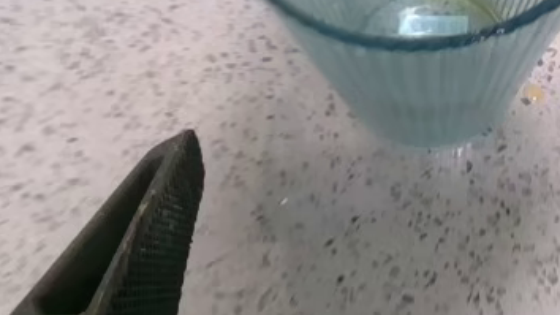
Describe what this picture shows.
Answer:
A bluish, see-through ribbed cup stands on a white speckled countertop, with a dark ridged gripper finger at the lower left.
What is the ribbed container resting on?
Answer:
It is resting on a pale speckled surface.
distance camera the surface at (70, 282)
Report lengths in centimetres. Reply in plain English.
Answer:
The surface at (70, 282) sits 8.9 centimetres from the camera.
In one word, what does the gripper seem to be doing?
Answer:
Reaching
